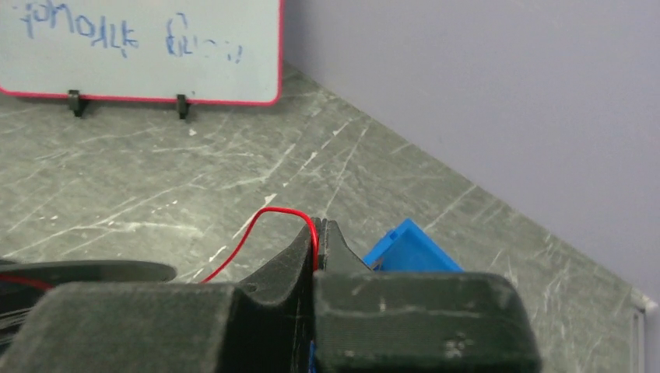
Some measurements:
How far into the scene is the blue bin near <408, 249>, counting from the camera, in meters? ~0.438 m
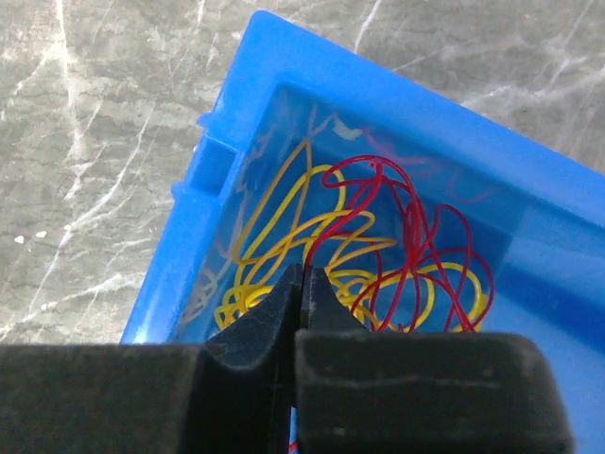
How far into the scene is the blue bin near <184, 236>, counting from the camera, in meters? ~0.096 m
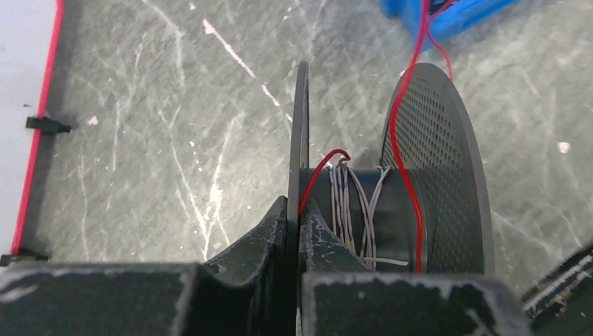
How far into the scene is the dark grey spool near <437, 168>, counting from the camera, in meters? ~0.142 m
